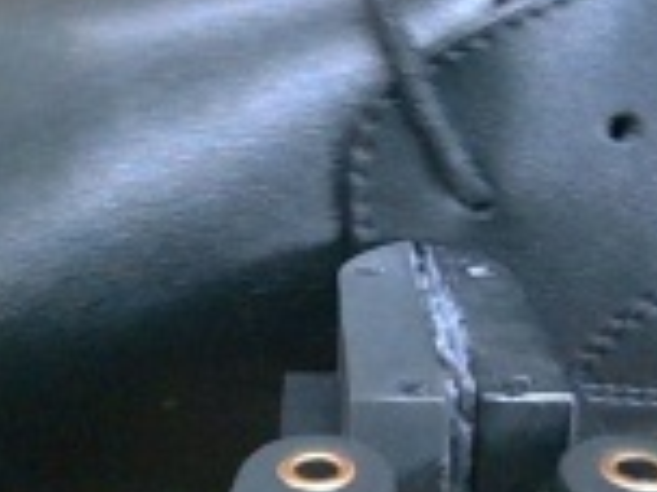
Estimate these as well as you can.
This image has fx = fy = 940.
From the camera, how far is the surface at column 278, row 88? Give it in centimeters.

Roughly 10.6 cm

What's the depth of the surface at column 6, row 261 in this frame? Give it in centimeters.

Roughly 10.1 cm

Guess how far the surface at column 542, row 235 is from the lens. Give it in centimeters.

Roughly 10.9 cm

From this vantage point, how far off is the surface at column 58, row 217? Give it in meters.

Roughly 0.102 m

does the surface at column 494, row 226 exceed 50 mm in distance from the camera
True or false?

True

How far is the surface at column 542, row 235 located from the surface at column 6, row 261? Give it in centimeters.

Roughly 6.0 cm

